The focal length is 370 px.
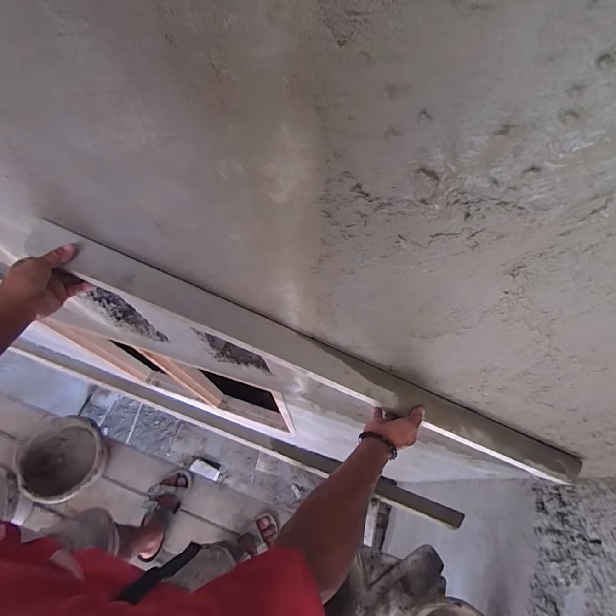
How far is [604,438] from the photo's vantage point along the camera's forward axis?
24.51 inches

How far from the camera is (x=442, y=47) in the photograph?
18.3 cm

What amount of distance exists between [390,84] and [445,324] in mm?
304

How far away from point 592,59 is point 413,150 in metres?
0.095

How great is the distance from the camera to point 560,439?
2.294ft

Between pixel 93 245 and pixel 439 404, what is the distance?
65.5 cm

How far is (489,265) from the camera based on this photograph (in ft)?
1.063

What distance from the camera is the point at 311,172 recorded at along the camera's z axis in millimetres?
292

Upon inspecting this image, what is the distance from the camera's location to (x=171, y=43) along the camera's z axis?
23.4cm

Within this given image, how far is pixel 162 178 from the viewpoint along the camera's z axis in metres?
0.365

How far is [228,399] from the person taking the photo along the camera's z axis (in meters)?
2.650

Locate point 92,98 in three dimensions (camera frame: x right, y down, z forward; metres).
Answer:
(-0.176, -0.171, 0.299)

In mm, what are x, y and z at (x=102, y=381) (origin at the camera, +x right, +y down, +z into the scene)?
(-868, 310, 1550)

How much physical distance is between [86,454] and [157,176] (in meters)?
1.307

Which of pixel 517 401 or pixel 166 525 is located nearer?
pixel 517 401

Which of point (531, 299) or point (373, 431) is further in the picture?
point (373, 431)

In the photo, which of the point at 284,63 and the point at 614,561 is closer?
the point at 284,63

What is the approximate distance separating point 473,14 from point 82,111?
0.310 metres

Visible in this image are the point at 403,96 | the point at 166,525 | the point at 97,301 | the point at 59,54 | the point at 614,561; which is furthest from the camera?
the point at 166,525

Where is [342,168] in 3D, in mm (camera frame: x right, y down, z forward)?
(26, -105, 276)

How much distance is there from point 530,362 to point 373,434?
0.267m

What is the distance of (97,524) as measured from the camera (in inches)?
30.49

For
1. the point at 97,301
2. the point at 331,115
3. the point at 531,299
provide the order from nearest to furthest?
the point at 331,115 < the point at 531,299 < the point at 97,301
